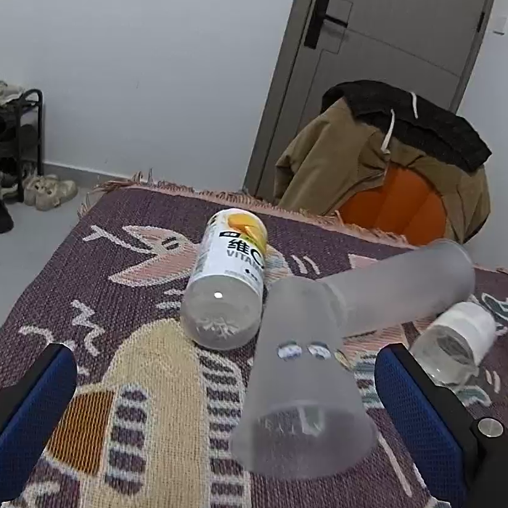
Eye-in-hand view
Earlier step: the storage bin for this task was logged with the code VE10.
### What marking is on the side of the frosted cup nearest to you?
It has a pair of small printed shapes that look like cartoon eyes.

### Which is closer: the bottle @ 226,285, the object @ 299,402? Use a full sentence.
Depth-wise, of the bottle @ 226,285 and the object @ 299,402, the nearer is the object @ 299,402.

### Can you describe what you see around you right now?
I'm looking at a woven, patterned cloth with two translucent frosted cups lying on it, along with a bottle with a printed label and a small clear container with a white lid. Behind it are a chair with a jacket draped over it, a closed door and pale walls. Some shoes and a dark rack are off to the left.

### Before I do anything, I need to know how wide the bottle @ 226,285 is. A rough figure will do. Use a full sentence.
The bottle @ 226,285 is roughly 6 centimeters across.

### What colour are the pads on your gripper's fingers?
Dark blue.

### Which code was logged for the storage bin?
The storage bin was logged with the code VE10.

